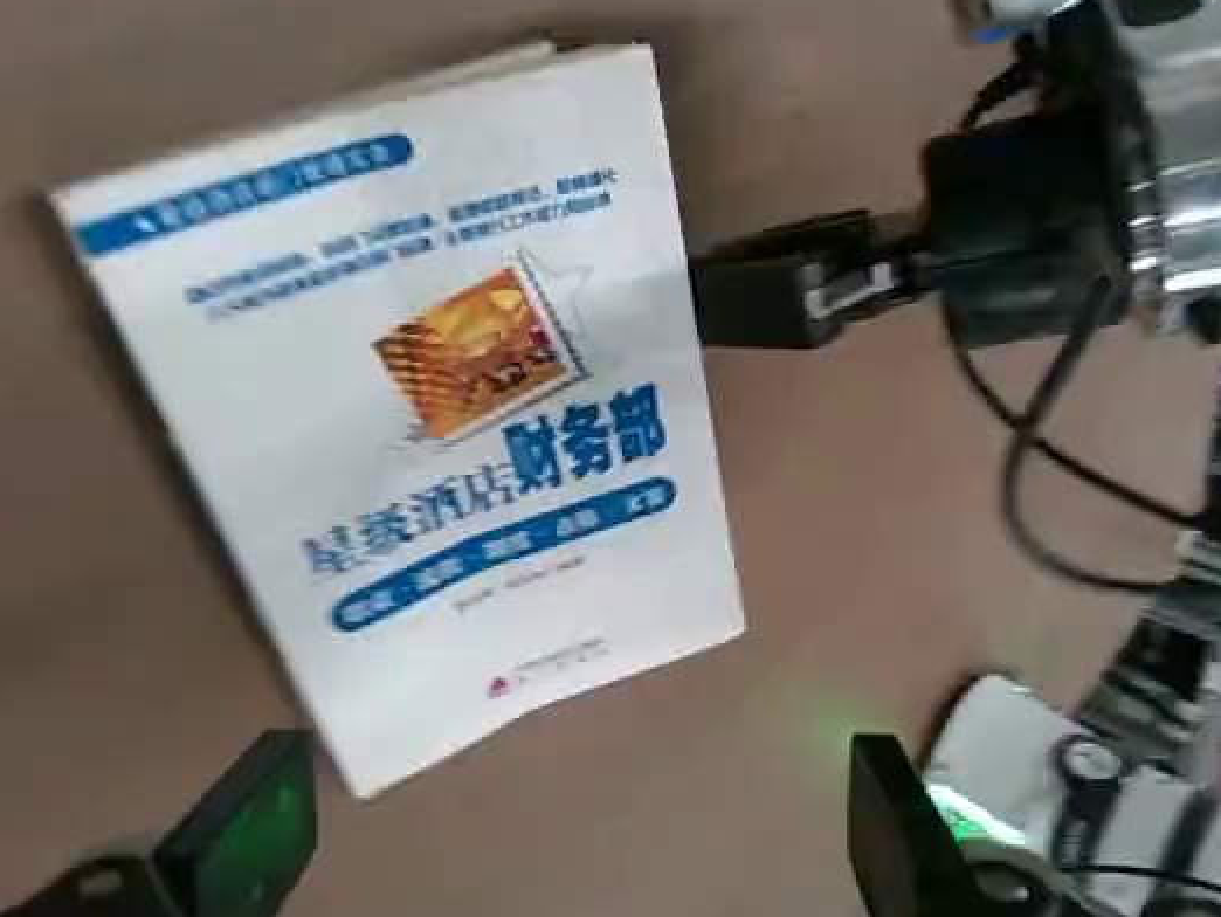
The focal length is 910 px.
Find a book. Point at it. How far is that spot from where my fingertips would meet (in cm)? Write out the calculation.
Where the fingertips would meet: at (588, 744), depth ≈ 15.6 cm
Book: at (401, 307), depth ≈ 27.6 cm
Forward = object depth − fingertip depth = 27.6 − 15.6 = 12.0 cm
Right of the fingertips ≈ -6.3 cm
Down from the fingertips ≈ -9.4 cm
Straight-line distance = √(forward² + right² + down²) = √(12.0² + (-6.3)² + (-9.4)²) = 16.5 cm
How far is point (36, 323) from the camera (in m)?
0.240
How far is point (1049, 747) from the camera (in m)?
0.735
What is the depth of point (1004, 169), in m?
0.284
